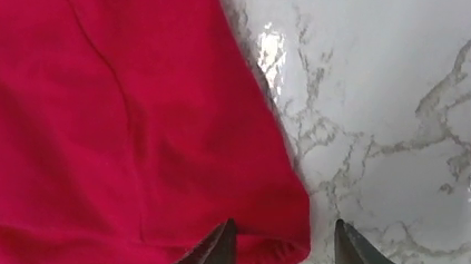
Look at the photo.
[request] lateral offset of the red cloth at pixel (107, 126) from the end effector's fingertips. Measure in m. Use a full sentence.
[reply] The lateral offset of the red cloth at pixel (107, 126) from the gripper fingertips is 0.065 m left.
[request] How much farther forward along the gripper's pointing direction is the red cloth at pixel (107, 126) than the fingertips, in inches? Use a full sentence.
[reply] Projected onto the approach axis, the distance from the fingertips to the red cloth at pixel (107, 126) comes to 1.4 in.
